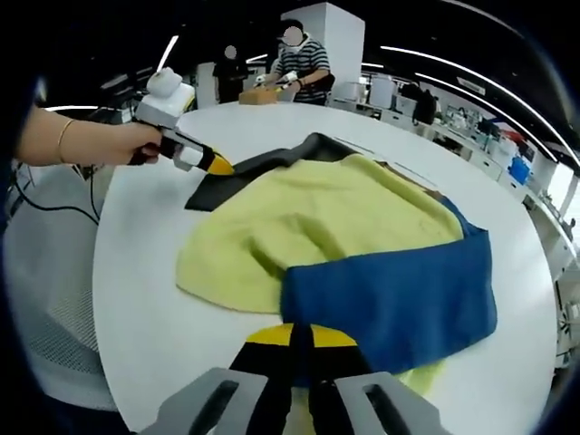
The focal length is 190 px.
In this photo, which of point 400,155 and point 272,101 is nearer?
point 400,155

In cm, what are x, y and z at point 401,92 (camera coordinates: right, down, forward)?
(128.1, -176.1, 162.8)

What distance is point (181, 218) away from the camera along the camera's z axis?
7.97 inches

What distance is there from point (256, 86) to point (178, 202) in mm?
1243

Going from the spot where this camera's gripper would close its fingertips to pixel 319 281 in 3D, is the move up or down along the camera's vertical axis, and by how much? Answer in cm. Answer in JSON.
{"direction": "up", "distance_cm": 2.4}

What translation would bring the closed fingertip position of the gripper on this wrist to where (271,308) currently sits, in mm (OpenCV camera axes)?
(-30, -1, 5)

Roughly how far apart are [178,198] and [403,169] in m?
0.42

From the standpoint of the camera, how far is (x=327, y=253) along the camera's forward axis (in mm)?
162

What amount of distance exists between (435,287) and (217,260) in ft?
0.63

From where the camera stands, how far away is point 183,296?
13.3 centimetres

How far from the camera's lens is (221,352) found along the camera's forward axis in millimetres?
107

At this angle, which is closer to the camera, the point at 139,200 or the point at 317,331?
the point at 317,331

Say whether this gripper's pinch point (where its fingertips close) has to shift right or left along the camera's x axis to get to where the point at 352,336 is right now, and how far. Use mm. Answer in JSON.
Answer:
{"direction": "right", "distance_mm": 23}

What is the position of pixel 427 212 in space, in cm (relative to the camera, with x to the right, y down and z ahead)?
(18.4, -3.2, 22.7)

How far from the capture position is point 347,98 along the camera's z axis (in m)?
1.97

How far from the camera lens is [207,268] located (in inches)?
5.93

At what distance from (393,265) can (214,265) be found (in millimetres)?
150

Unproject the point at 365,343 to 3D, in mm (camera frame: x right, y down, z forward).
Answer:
(43, 69, 103)

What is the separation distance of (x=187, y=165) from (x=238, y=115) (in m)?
0.71

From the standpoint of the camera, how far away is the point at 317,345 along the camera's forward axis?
83 millimetres

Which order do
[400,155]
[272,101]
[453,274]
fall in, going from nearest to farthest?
1. [453,274]
2. [400,155]
3. [272,101]

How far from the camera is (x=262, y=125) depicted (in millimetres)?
540

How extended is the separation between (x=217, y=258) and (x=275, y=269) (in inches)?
2.07

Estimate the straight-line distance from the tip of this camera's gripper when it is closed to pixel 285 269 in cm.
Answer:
4.0

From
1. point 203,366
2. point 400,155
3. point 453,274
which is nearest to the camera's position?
point 203,366

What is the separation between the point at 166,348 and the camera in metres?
0.10
